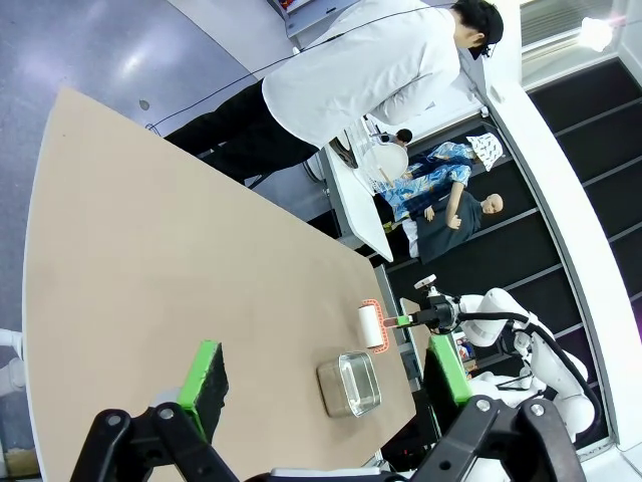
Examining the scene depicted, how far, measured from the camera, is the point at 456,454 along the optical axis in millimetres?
77

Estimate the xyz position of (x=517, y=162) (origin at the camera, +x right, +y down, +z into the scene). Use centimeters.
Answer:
(183.1, -78.6, 299.5)

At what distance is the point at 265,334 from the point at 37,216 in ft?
1.269

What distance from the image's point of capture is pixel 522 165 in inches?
116.43

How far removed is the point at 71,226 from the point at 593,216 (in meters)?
3.430

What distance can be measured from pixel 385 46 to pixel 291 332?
32.91 inches

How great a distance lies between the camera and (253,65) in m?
3.527

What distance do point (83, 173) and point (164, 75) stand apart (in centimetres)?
208.0

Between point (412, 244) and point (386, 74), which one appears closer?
point (386, 74)

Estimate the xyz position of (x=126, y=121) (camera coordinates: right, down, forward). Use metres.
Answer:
(-0.278, -0.181, 0.453)

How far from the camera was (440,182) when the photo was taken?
2.037 metres

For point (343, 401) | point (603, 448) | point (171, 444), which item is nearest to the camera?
point (171, 444)

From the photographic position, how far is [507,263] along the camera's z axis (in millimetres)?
2967

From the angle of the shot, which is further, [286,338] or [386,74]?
[386,74]

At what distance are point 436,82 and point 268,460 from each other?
1.075 metres

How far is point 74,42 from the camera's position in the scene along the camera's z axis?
1354mm

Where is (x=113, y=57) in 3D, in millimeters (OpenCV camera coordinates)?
(-1155, -1057, 1619)

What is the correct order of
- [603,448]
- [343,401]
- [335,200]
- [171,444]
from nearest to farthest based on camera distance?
[171,444]
[343,401]
[335,200]
[603,448]

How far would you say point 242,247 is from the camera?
2.012 ft

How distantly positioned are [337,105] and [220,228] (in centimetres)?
68.0

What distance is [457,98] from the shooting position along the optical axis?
10.971 ft

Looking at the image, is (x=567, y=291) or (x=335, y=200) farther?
(x=567, y=291)

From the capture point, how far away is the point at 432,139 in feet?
11.364
